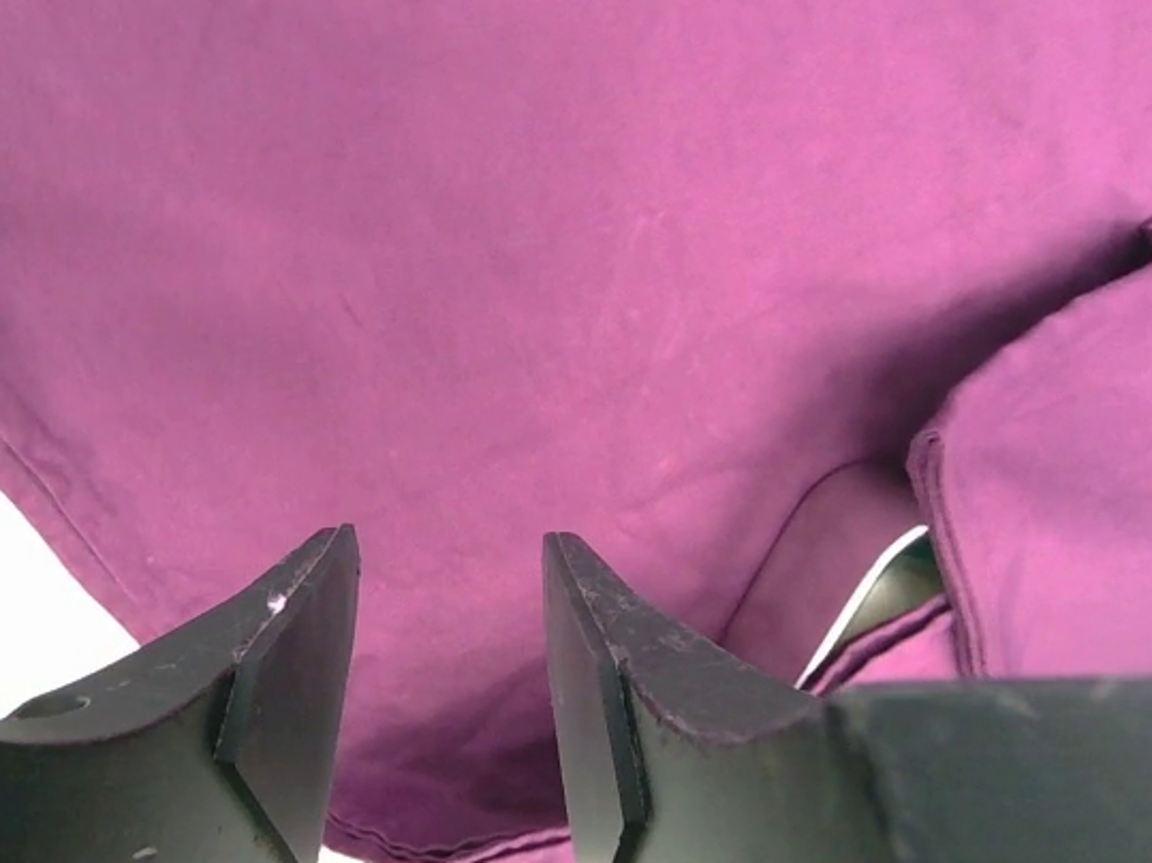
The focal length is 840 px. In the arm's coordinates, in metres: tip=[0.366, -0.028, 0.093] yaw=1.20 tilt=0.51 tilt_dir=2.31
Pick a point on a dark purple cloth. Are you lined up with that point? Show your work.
Dark purple cloth: at (462, 240)
Where the gripper would land: (385, 392)
Error right in the picture ≈ 0.021 m
Error up in the picture ≈ 0.038 m
Picture right, in the arm's axes = (cos(yaw), sin(yaw)) = (cos(1.20), sin(1.20)) = (0.362, 0.932)
Picture up, in the arm's axes = (-sin(yaw), cos(yaw)) = (-0.932, 0.362)
Move = error right × picture right + error up × picture up = 0.021 × (0.362, 0.932) + 0.038 × (-0.932, 0.362) = (-0.028, 0.033) m
Target = tip + move = (0.366, -0.028) + (-0.028, 0.033) = (0.338, 0.005) m
Distance to move = √((-0.028)² + 0.033²) = 0.043 m
Lined up (within 0.02 m)? 0.043 ≥ 0.02, so no
